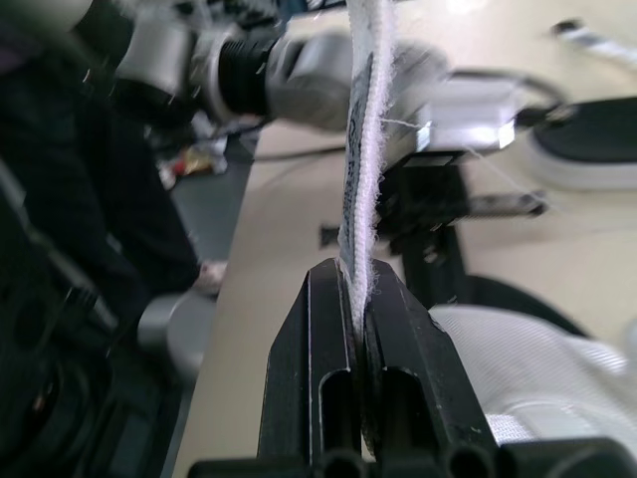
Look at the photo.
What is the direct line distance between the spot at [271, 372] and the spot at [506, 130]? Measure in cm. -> About 13.3cm
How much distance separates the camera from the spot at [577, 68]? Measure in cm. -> About 37.0cm
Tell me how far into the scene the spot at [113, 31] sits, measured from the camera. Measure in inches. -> About 9.9in
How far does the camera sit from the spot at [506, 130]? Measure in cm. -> About 14.8cm
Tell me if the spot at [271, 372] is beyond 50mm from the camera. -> Yes
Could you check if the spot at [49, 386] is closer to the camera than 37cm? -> Yes
